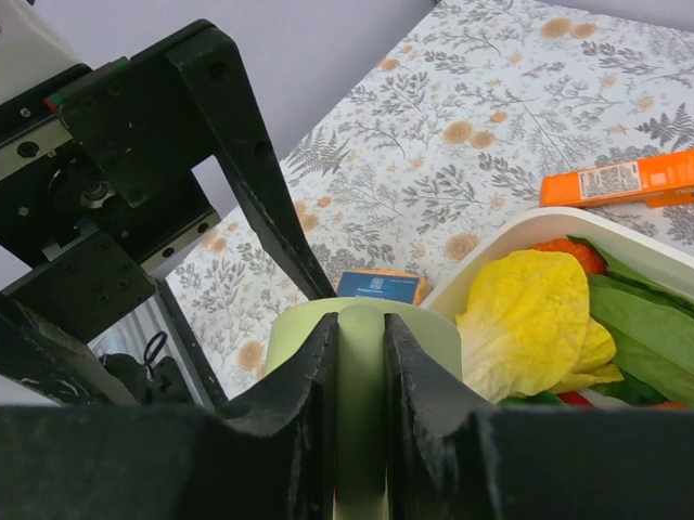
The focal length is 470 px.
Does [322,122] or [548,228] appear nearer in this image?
[548,228]

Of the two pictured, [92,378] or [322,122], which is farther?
[322,122]

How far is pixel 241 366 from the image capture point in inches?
24.24

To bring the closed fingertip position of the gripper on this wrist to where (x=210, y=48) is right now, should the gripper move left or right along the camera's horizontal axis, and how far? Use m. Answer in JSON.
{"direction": "left", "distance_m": 0.050}

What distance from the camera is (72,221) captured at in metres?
0.189

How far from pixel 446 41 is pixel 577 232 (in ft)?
1.492

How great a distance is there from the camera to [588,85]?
0.563 m

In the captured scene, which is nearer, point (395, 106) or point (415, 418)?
point (415, 418)

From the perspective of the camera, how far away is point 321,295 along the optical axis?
0.195m

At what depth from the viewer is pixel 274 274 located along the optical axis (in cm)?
66.8

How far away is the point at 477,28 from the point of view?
0.713 meters

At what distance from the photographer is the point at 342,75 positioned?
2.660ft

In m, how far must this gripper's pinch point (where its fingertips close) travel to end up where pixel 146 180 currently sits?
0.101

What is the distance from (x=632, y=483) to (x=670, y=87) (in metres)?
0.625

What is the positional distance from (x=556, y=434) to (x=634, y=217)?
51.0cm

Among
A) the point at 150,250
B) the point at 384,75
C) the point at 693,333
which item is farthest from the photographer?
the point at 384,75

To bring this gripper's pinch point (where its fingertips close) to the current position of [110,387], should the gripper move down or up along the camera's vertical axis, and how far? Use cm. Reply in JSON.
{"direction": "down", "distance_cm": 3.0}

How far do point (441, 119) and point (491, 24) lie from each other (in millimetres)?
189

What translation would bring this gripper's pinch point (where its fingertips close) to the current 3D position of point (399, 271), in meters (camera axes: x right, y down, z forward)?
(0.055, -0.007, 0.384)

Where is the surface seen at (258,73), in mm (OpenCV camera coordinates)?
(-138, -292, 740)

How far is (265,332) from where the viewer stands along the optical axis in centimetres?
62.5

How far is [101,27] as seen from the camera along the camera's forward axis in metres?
0.616

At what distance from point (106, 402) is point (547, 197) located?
1.457 feet

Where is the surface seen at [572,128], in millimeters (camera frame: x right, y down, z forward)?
(267, -156, 545)

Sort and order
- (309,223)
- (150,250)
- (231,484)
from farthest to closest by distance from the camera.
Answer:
1. (309,223)
2. (150,250)
3. (231,484)

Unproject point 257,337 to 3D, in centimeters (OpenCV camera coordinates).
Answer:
(-11.8, 10.3, 62.5)

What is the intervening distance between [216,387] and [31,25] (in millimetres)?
542
